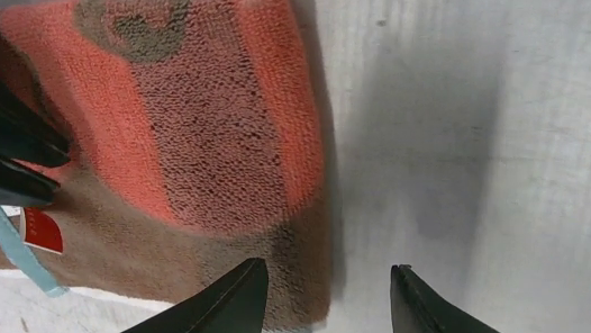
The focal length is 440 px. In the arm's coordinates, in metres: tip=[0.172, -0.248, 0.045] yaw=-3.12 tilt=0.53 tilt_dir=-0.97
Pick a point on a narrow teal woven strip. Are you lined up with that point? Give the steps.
Narrow teal woven strip: pixel (18, 252)
Going straight down, the gripper lands at: (352, 233)
Offset right in the image ≈ -0.166 m
Offset up in the image ≈ -0.028 m
Image right, in the arm's axes = (cos(yaw), sin(yaw)) = (cos(-3.12), sin(-3.12)) = (-1.000, -0.022)
Image up, in the arm's axes = (-sin(yaw), cos(yaw)) = (0.022, -1.000)
Move = offset right × image right + offset up × image up = -0.166 × (-1.000, -0.022) + (-0.028) × (0.022, -1.000) = (0.165, 0.032) m
Target = tip + move = (0.172, -0.248) + (0.165, 0.032) = (0.337, -0.216) m
Distance to move = √(0.165² + 0.032²) = 0.168 m
Lined up (within 0.02 m)? 0.168 ≥ 0.02, so no
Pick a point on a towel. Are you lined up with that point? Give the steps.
Towel: pixel (175, 86)
Going straight down, the gripper lands at: (352, 233)
Offset right in the image ≈ -0.055 m
Offset up in the image ≈ 0.057 m
Image right, in the arm's axes = (cos(yaw), sin(yaw)) = (cos(-3.12), sin(-3.12)) = (-1.000, -0.022)
Image up, in the arm's axes = (-sin(yaw), cos(yaw)) = (0.022, -1.000)
Move = offset right × image right + offset up × image up = -0.055 × (-1.000, -0.022) + 0.057 × (0.022, -1.000) = (0.056, -0.056) m
Target = tip + move = (0.172, -0.248) + (0.056, -0.056) = (0.228, -0.304) m
Distance to move = √(0.056² + (-0.056)²) = 0.079 m
Lined up (within 0.02 m)? 0.079 ≥ 0.02, so no
